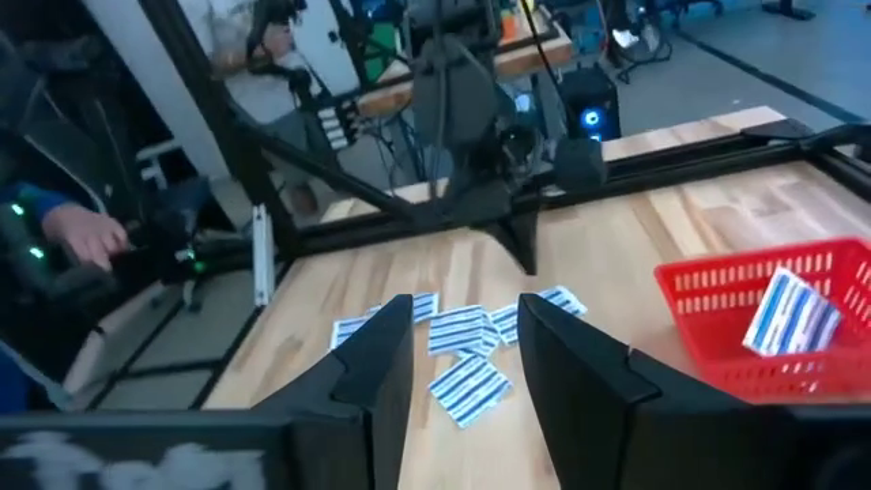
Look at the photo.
the red basket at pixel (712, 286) along-axis offset from the fingertips (cm) ... 24.9
gap fingertips the blue-striped packet at pixel (470, 388) (cm) ... 32.4
the red basket lateral side vs the fingertips ... right
